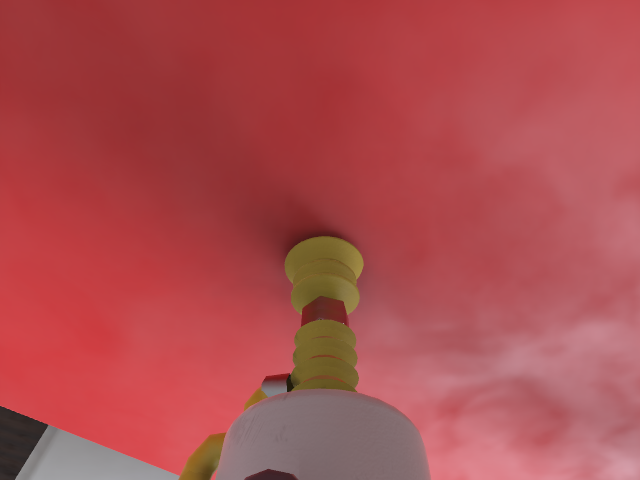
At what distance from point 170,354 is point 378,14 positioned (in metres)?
0.132

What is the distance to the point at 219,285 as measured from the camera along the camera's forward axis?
0.430ft

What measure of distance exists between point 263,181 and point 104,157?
0.149 ft

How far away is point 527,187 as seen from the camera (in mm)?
108

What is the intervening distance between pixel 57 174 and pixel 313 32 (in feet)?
0.276

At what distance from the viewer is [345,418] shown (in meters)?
0.064

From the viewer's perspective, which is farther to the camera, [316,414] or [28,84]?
[28,84]

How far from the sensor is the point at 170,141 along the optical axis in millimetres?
108

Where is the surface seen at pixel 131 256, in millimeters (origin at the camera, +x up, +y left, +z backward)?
(-5, 61, -128)

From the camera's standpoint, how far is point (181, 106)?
0.103 metres

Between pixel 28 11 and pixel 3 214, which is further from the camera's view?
pixel 3 214

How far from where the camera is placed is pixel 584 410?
149 millimetres

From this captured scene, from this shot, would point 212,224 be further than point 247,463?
Yes

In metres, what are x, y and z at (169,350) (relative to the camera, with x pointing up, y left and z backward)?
(-0.042, 0.057, -0.148)

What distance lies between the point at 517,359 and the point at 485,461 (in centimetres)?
6.0

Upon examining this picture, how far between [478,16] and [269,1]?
0.048 metres

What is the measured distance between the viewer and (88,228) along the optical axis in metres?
0.124

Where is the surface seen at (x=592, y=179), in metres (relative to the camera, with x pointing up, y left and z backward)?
(0.016, -0.073, -0.105)

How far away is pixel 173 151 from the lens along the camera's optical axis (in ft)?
0.359

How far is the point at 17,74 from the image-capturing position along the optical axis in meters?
0.102

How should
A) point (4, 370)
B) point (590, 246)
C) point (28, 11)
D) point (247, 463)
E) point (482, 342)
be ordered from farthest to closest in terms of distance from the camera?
point (4, 370)
point (482, 342)
point (590, 246)
point (28, 11)
point (247, 463)

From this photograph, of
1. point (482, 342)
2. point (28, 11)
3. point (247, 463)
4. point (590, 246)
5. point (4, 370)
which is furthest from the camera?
point (4, 370)

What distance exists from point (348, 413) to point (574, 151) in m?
0.088
